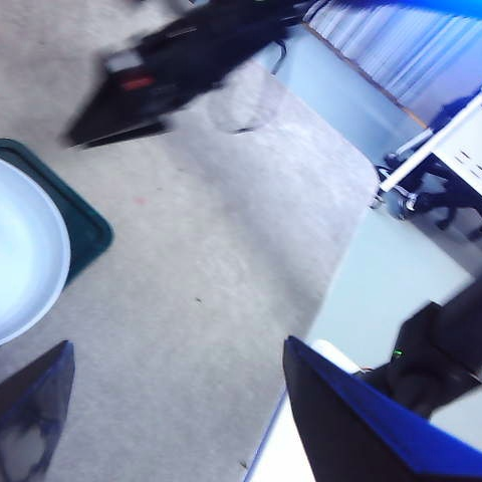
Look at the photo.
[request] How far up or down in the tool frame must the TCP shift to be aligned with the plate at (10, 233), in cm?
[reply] 7.6 down
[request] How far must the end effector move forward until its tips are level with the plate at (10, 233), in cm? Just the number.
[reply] 30.9
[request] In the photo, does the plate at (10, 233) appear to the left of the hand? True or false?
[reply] True.
